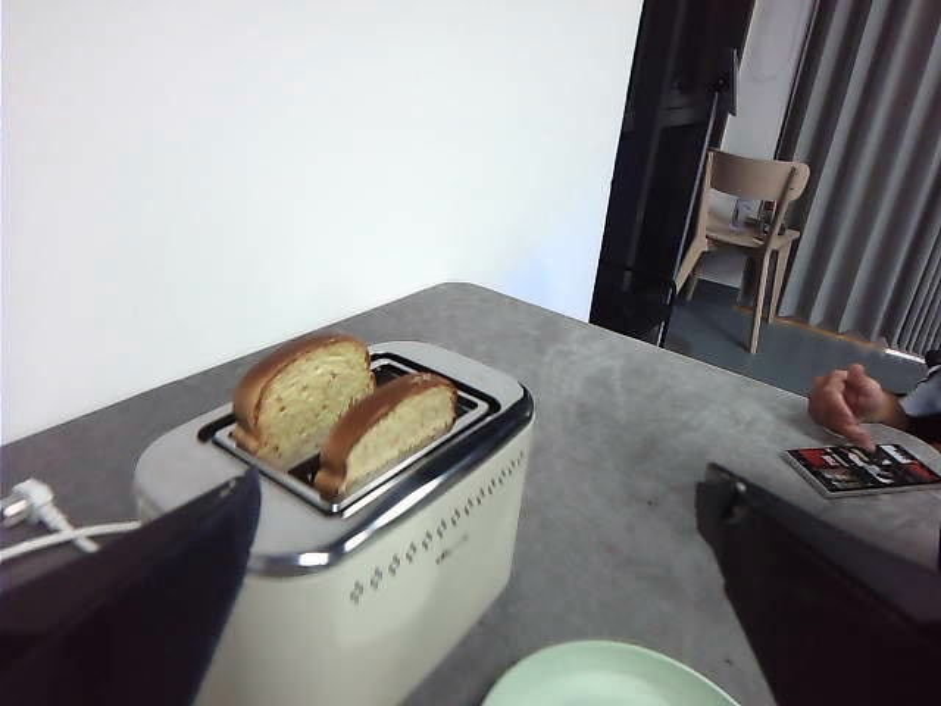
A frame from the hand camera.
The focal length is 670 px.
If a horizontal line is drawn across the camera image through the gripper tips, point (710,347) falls above it.
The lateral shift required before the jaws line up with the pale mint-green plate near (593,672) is 7.9 centimeters right.
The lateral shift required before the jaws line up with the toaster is 6.0 centimeters left.
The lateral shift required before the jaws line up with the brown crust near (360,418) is 6.5 centimeters left.
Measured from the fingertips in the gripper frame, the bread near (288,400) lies 11.9 centimeters left, 10.1 centimeters down and 26.4 centimeters forward.
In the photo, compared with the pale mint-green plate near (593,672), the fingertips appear higher.
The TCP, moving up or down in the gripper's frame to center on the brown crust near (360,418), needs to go 8.8 centimeters down.
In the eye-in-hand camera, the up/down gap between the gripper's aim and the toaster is 16.7 centimeters down.
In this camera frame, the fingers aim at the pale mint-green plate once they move down.
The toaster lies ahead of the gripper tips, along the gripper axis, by 17.7 centimeters.
